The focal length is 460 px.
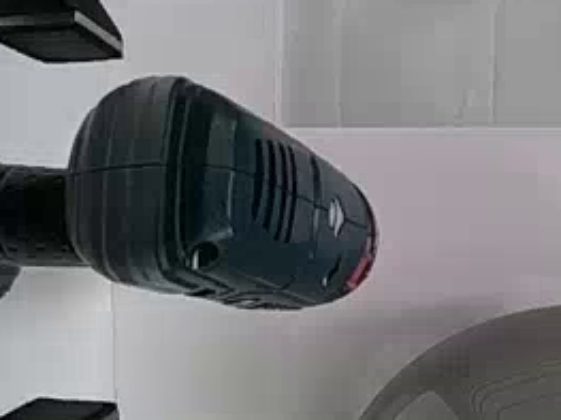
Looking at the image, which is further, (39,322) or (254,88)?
(254,88)

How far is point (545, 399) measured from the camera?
0.638 ft

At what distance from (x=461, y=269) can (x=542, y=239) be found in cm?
5.5

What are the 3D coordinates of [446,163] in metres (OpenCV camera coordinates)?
(0.107, -0.030, 0.285)

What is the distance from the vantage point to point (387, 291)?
0.961ft

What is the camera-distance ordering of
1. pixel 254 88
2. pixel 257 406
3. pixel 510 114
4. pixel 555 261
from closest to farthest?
pixel 555 261
pixel 257 406
pixel 254 88
pixel 510 114

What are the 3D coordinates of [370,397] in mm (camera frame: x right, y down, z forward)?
(60, 125, 295)

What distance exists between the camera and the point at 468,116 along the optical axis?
828mm

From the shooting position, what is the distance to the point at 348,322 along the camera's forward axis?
298mm

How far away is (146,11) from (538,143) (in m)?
0.31

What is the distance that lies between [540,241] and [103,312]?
0.29 m

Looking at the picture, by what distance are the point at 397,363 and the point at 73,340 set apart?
0.669 feet

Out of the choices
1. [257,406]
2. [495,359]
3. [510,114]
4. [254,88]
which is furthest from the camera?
[510,114]

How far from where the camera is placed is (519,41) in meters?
0.81

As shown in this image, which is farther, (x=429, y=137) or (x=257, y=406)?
(x=257, y=406)

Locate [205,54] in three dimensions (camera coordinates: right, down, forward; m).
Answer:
(-0.077, -0.166, 0.515)

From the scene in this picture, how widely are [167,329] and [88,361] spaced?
0.05m

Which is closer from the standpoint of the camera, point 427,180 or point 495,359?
point 495,359

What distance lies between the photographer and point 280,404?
1.011 feet

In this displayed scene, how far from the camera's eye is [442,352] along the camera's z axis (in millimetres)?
228

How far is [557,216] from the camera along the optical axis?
27.1 cm

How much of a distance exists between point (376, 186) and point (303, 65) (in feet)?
2.11

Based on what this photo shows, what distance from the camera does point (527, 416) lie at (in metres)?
0.20
